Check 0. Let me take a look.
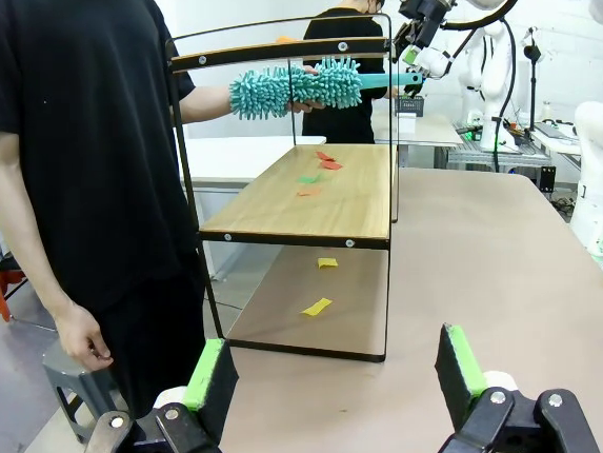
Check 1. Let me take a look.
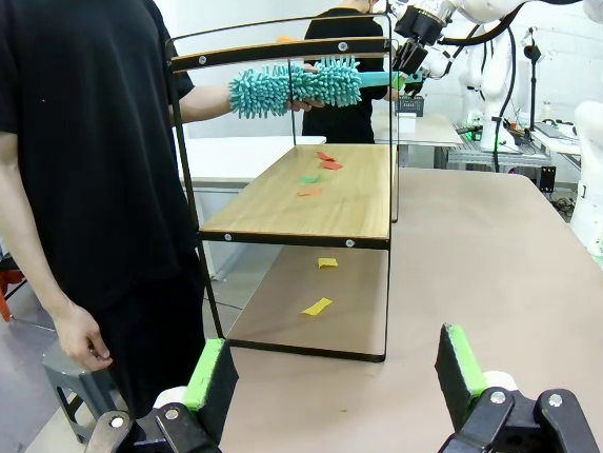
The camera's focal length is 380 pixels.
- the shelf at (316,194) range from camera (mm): 464
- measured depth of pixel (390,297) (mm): 524
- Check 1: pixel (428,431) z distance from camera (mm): 316
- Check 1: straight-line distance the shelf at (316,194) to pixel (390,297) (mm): 188
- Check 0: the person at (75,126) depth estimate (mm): 464
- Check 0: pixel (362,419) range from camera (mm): 340
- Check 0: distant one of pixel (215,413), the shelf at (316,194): shelf at (316,194)
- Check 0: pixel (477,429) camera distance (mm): 76
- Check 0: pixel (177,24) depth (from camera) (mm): 1736
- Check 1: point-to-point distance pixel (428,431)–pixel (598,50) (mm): 4025
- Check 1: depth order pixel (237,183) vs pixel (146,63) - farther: pixel (237,183)
